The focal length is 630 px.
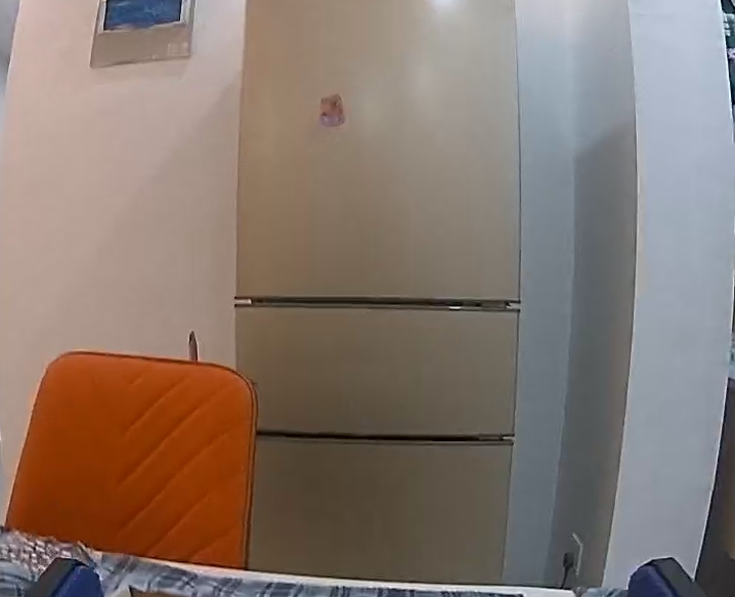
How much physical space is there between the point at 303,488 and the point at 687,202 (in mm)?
963

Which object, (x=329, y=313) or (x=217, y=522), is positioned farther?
(x=329, y=313)

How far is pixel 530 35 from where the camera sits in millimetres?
1607

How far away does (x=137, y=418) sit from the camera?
671 mm

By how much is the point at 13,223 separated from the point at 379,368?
4.185 feet

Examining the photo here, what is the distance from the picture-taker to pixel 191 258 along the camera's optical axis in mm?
1656

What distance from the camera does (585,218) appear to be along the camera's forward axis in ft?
5.051

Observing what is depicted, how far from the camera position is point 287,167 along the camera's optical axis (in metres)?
1.130

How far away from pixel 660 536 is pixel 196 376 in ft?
3.484

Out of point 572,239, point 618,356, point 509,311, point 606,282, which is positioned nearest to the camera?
point 509,311

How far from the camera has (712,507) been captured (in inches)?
51.52

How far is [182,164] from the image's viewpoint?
65.00 inches

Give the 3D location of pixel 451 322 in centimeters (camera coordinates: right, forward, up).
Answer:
(15.1, 112.1, -4.1)

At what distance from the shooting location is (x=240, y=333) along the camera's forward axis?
114.1 cm

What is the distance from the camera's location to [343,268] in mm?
1127

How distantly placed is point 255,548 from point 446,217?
0.729m

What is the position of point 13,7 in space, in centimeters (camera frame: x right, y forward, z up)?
(-176.8, 258.9, 153.9)

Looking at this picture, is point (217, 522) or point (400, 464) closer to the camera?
point (217, 522)

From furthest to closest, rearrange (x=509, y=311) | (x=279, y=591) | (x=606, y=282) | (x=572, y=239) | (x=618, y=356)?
(x=572, y=239), (x=606, y=282), (x=618, y=356), (x=509, y=311), (x=279, y=591)

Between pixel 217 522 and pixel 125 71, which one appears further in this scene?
pixel 125 71

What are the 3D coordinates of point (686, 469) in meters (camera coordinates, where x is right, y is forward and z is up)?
(0.680, 1.178, -0.346)

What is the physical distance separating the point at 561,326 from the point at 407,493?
73.7 cm

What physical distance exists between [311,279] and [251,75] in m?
0.409
